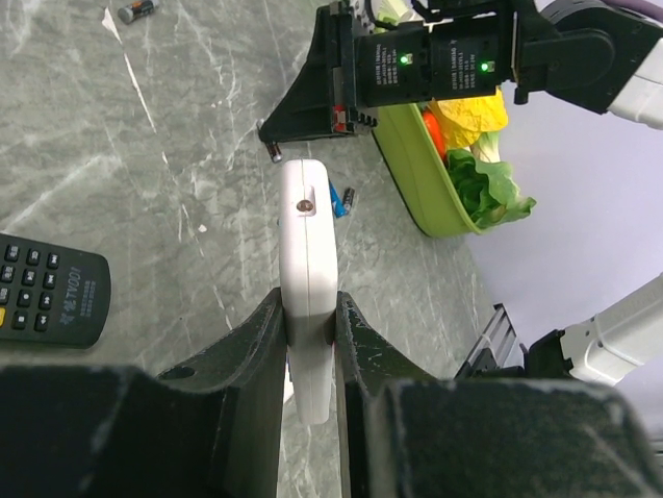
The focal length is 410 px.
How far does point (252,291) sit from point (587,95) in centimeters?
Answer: approx. 27.8cm
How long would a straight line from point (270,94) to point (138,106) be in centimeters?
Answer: approx. 16.6cm
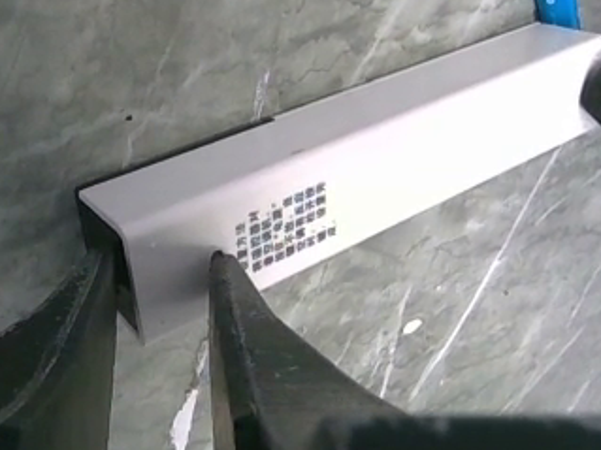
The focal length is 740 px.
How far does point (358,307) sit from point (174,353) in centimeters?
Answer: approx. 6.5cm
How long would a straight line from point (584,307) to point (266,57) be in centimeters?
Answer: approx. 21.9cm
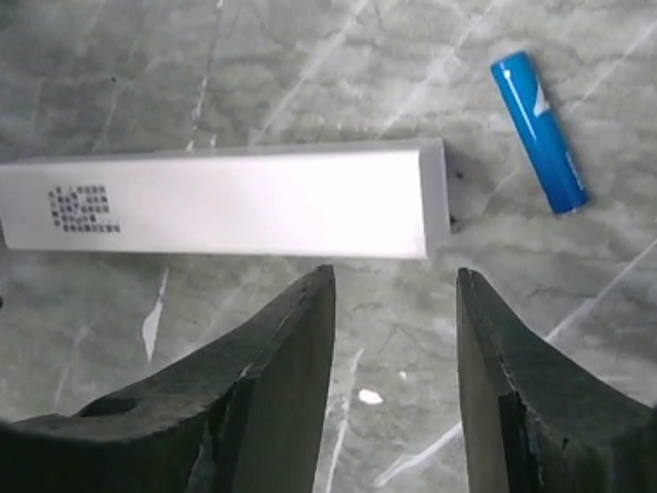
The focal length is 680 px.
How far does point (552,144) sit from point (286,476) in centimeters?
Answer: approx. 10.6cm
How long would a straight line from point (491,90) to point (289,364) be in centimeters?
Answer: approx. 10.5cm
